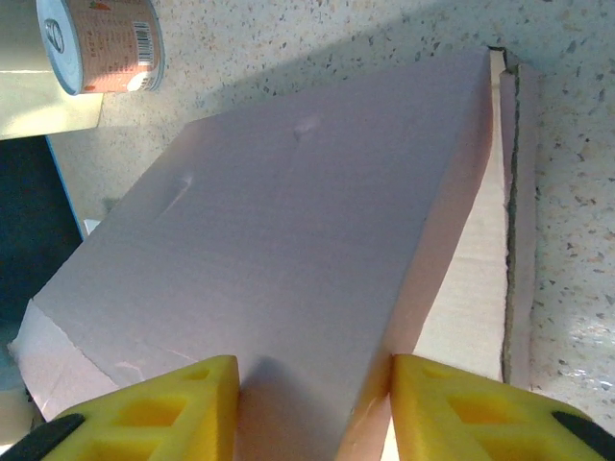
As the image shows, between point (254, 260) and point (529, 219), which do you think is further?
point (529, 219)

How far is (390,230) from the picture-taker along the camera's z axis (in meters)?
0.093

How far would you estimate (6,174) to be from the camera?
2.212ft

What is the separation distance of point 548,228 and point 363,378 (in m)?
0.100

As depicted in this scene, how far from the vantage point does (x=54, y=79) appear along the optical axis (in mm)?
357

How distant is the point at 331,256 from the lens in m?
0.099

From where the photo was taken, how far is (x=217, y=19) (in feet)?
0.764

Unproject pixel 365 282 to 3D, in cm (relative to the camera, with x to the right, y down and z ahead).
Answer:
(1.3, 1.1, 8.9)

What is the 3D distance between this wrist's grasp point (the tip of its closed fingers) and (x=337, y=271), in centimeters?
2.6

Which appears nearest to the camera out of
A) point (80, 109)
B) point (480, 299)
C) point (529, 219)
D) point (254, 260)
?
point (254, 260)

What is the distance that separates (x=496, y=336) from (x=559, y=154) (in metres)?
0.079

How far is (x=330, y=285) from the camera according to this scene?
0.094m

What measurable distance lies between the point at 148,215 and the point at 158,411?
12.1cm

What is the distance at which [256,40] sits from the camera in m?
0.214

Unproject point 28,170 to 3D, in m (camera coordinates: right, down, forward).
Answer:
(-0.525, -0.120, 0.697)

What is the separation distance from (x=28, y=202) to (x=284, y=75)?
0.706 m

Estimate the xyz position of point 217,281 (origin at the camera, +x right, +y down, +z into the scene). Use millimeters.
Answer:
(-29, 15, 119)

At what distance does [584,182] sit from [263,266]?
108 millimetres

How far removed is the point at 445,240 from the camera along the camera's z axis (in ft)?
0.338

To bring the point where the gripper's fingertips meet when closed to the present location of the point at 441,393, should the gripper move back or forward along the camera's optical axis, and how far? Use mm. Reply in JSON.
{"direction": "back", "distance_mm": 23}

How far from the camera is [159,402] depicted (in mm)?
72

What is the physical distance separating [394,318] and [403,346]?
12mm

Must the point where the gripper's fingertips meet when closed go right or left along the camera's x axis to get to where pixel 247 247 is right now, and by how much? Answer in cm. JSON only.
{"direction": "left", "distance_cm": 2.1}

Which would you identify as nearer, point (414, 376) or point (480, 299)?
point (414, 376)

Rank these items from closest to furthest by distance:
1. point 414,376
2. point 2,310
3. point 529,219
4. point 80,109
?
point 414,376
point 529,219
point 80,109
point 2,310

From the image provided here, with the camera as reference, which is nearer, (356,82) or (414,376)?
(414,376)

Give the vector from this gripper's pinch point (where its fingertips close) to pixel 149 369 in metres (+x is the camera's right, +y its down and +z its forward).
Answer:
(-0.051, 0.007, 0.023)
